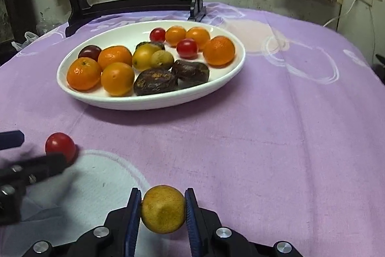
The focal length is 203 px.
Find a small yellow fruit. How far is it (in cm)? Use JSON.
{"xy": [163, 209], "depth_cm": 10.2}
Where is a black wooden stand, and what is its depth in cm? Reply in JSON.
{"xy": [129, 1], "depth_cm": 42.5}
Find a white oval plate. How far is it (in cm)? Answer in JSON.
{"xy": [227, 77], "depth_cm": 18.2}
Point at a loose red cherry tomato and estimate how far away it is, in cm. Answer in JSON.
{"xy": [59, 144], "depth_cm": 16.3}
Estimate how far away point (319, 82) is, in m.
0.217
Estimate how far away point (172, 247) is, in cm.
12.5
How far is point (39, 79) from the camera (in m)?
0.301
